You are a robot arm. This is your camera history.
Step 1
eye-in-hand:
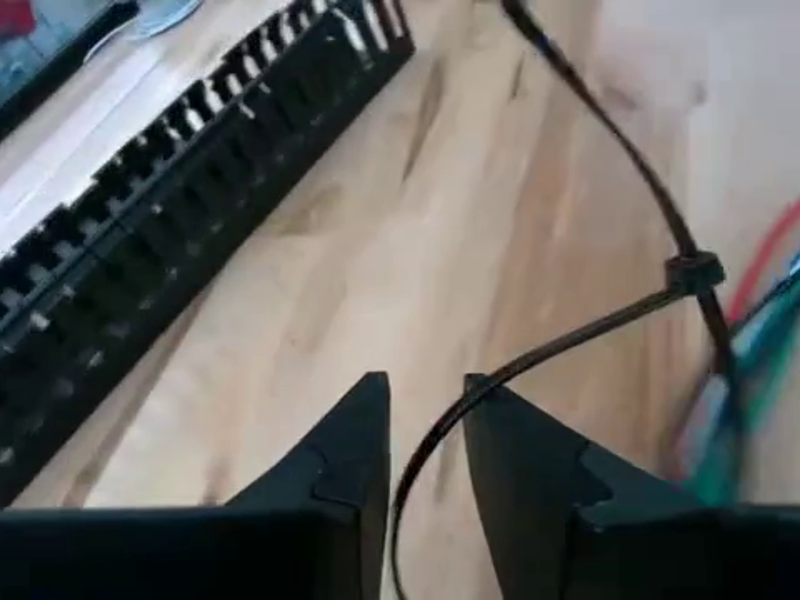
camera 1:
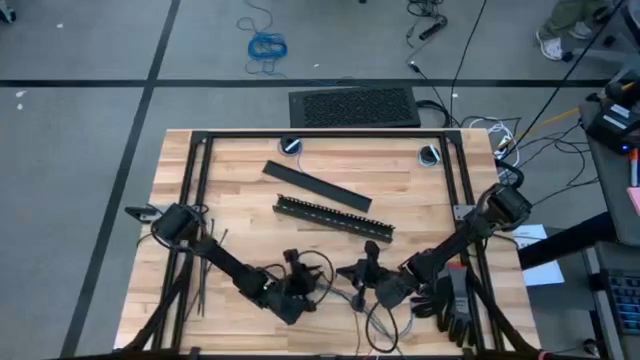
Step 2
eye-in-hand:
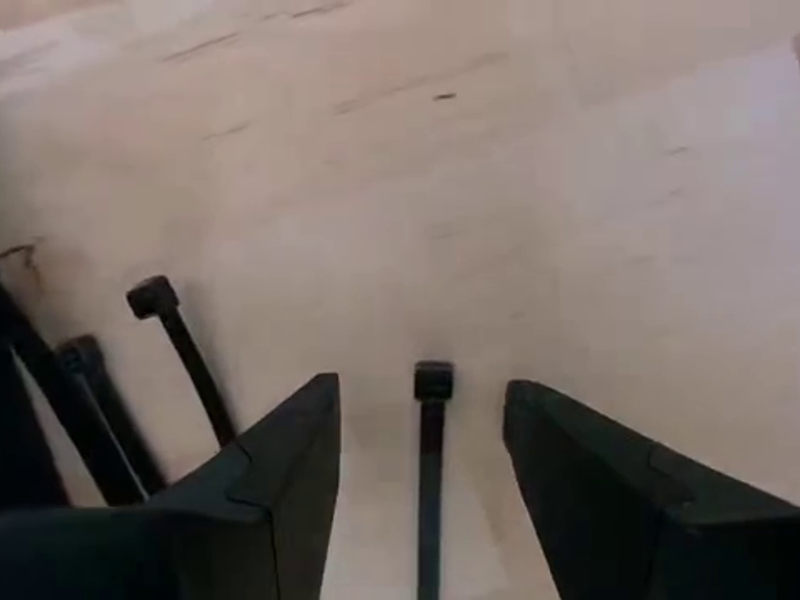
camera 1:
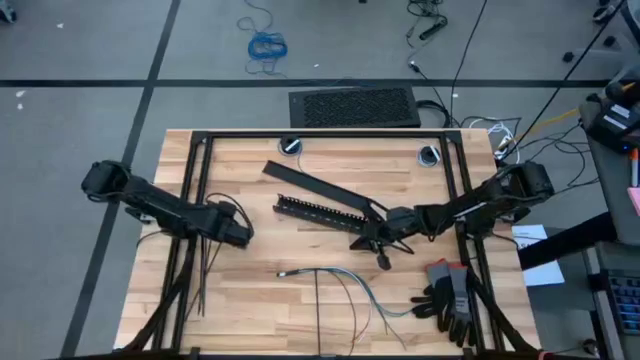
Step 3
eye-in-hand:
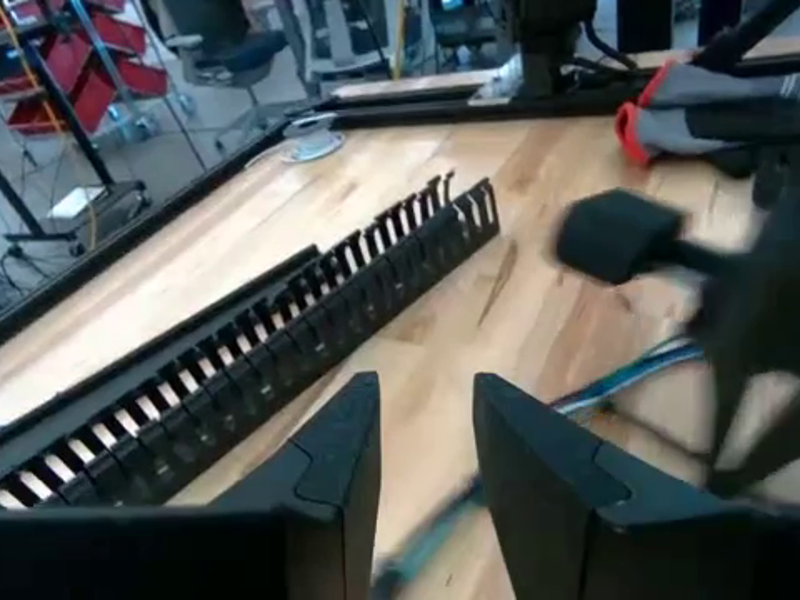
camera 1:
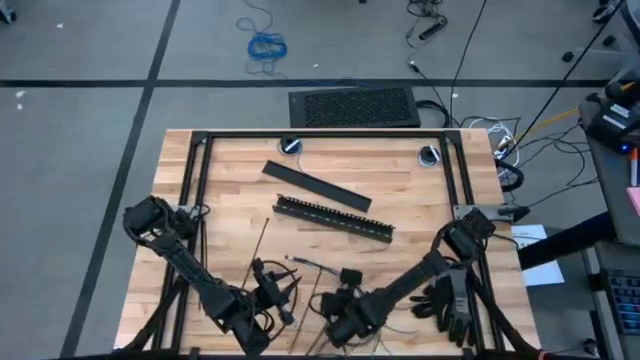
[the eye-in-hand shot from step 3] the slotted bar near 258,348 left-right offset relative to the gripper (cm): left: 8.2
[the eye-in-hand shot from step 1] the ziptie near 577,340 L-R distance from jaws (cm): right: 4.3
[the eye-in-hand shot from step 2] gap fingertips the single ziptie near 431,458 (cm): 1.2
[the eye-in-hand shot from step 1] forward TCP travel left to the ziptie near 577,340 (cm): 3.8
